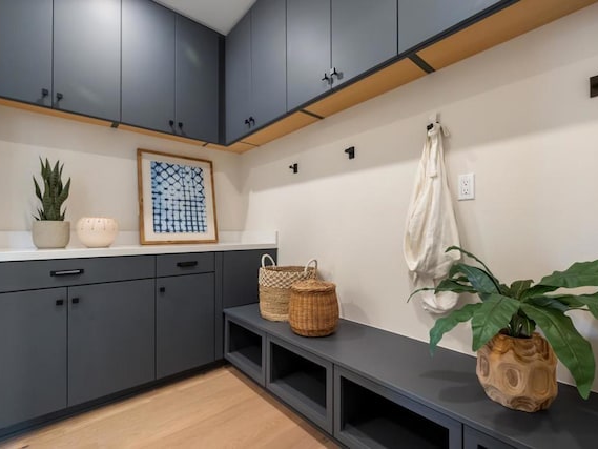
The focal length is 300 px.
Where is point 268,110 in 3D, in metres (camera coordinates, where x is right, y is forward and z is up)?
(-0.20, 2.03, 0.77)

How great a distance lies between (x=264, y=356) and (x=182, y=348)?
620 mm

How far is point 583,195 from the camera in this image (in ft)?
3.47

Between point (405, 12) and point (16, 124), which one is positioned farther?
point (16, 124)

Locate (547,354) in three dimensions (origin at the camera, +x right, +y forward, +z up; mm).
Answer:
(788, 920, -414)

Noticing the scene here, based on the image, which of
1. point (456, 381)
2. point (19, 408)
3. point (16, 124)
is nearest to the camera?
point (456, 381)

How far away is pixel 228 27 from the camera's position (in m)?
2.45

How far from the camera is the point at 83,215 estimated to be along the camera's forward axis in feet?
7.03

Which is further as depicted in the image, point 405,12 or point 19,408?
point 19,408

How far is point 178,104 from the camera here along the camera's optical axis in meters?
2.27

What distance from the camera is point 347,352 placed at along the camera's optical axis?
1401 millimetres

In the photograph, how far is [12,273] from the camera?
4.89 feet

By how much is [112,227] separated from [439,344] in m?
2.07

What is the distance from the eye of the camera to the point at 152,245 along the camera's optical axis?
7.70ft

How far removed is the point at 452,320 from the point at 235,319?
1.50 metres

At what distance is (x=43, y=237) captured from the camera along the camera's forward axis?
1799mm

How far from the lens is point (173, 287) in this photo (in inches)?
78.2

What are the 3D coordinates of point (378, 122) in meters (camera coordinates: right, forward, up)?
(0.47, 1.74, 0.60)

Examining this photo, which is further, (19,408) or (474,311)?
(19,408)

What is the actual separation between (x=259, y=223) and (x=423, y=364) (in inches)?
71.6

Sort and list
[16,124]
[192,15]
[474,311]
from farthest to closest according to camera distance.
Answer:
1. [192,15]
2. [16,124]
3. [474,311]

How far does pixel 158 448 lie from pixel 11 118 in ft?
6.92

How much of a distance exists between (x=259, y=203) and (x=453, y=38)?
192 cm
